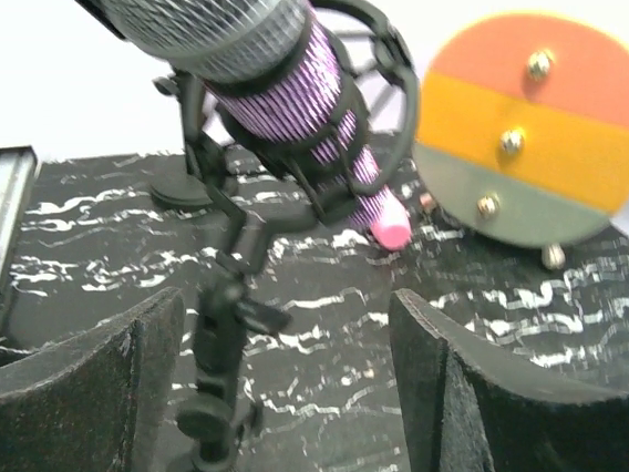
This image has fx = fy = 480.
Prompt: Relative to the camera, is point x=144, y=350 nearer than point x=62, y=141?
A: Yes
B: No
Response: A: Yes

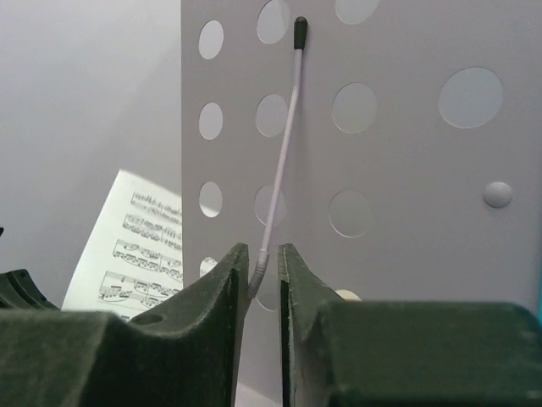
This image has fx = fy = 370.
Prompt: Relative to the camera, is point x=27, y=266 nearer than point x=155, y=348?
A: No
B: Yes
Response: A: No

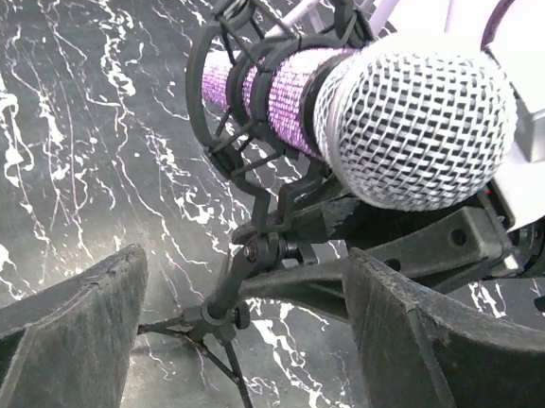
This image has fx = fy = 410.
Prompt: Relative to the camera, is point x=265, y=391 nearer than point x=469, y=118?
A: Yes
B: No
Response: B: No

